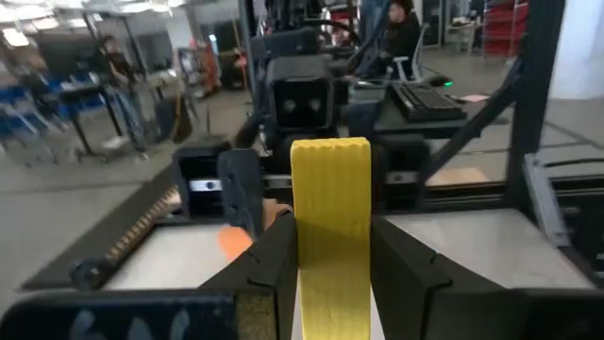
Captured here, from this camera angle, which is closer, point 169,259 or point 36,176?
point 169,259

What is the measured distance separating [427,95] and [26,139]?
5.53 metres

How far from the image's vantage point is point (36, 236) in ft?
7.72

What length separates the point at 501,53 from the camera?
168.18 inches

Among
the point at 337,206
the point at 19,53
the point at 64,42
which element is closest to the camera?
the point at 337,206

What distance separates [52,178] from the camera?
3.50 meters

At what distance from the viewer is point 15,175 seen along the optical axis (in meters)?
3.74

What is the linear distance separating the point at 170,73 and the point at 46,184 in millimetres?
2146

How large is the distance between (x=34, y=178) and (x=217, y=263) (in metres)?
4.33

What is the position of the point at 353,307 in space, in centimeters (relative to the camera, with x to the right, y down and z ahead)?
(1.6, 4.4, 10.0)

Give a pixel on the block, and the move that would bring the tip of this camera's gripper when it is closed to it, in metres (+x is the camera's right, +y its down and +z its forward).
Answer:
(329, 217), offset (-0.002, -0.005, -0.016)

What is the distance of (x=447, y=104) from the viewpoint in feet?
2.79

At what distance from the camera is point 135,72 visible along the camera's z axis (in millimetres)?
4166

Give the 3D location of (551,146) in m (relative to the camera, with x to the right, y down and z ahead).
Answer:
(2.080, -0.218, 2.548)

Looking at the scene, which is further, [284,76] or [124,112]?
[124,112]

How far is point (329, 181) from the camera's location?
0.299ft

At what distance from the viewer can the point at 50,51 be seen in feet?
10.68

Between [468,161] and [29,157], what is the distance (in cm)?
558.4
